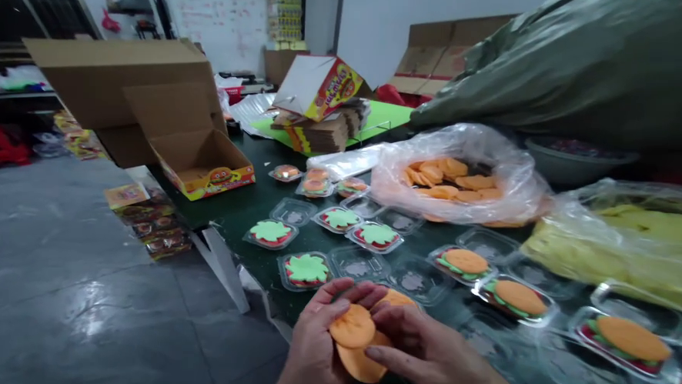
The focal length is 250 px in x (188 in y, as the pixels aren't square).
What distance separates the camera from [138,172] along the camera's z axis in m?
1.35

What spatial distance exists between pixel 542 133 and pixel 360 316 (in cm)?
105.8

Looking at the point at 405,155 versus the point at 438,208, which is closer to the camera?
the point at 438,208

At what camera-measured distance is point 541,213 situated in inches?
23.45

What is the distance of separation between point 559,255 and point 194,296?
4.172 feet

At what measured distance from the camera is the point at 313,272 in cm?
37.7

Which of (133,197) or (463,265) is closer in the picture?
(463,265)

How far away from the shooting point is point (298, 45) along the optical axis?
10.155 feet

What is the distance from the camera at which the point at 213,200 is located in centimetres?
60.6

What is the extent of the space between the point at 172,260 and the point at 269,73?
3.28m

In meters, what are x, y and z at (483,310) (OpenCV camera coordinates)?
(0.197, 0.224, 0.381)

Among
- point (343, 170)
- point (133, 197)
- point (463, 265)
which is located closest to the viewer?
point (463, 265)

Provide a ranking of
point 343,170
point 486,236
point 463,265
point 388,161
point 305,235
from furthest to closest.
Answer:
point 343,170 > point 388,161 > point 486,236 > point 305,235 > point 463,265

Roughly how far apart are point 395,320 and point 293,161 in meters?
1.05

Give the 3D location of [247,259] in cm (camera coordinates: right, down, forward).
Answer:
(-17.2, 16.5, 41.4)

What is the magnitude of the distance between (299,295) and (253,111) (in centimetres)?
135.5

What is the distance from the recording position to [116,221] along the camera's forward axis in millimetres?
1316

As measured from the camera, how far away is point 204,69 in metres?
0.63

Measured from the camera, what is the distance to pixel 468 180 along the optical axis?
78.8 centimetres

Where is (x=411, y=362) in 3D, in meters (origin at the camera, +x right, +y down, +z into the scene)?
(0.058, 0.190, 0.207)

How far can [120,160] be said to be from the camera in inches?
26.12

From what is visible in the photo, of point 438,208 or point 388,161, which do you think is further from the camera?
point 388,161

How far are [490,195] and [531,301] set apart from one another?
15.16 inches
